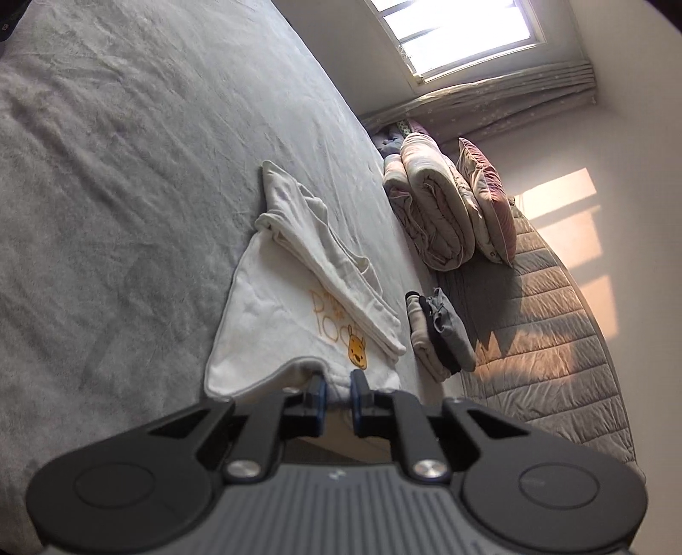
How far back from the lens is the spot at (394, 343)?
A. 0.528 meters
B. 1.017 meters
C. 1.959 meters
A
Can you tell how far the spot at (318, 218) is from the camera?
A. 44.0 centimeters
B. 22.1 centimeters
A
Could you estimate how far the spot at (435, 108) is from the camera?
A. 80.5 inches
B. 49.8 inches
A
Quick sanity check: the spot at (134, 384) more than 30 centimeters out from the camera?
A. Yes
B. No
B
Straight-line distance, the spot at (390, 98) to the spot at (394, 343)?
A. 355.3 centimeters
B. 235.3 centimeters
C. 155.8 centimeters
B
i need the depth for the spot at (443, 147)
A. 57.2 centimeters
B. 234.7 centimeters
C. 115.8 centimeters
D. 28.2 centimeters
B
